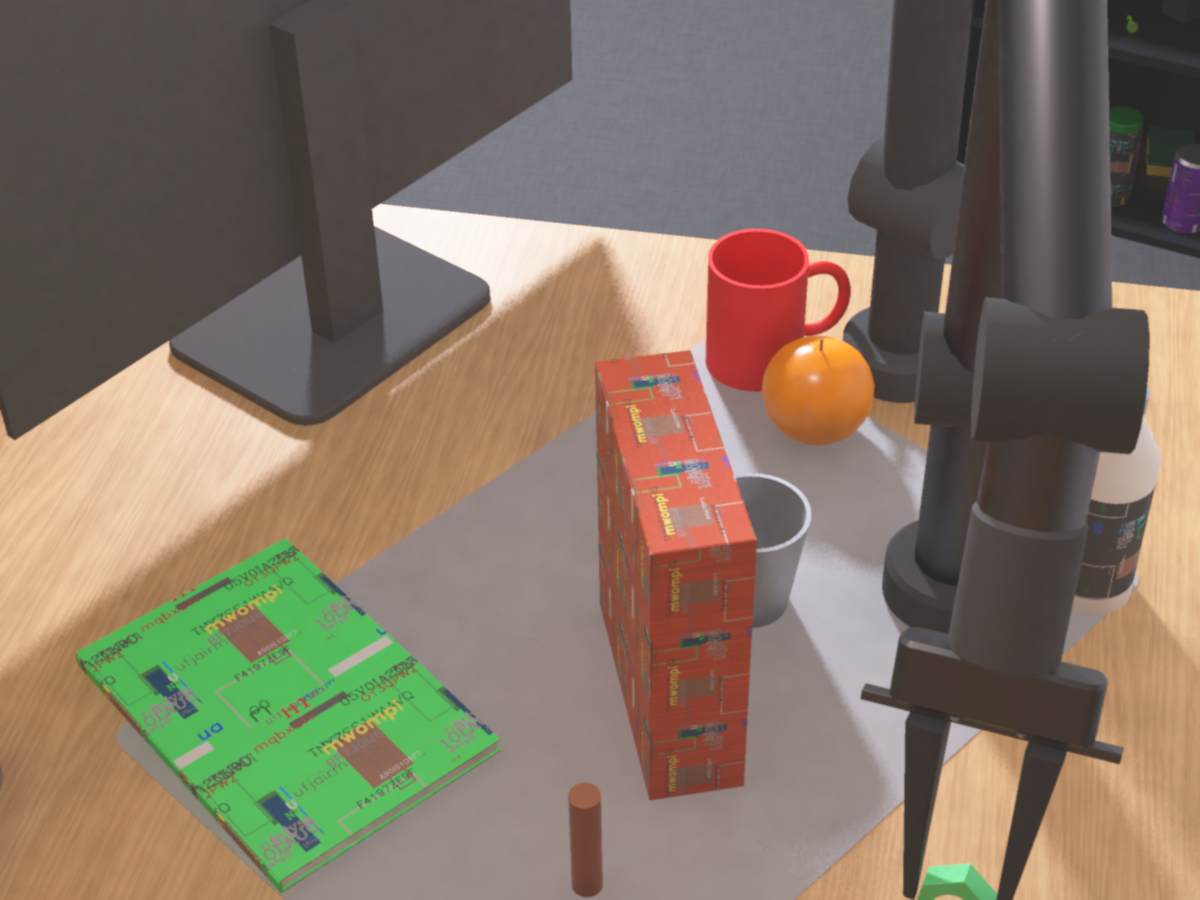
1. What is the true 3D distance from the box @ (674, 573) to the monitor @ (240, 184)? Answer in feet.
1.7ft
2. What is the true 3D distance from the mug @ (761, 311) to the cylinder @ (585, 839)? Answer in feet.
1.6ft
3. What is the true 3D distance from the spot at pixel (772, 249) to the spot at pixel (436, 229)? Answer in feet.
1.1ft
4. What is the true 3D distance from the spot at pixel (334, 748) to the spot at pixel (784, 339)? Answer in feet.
1.6ft
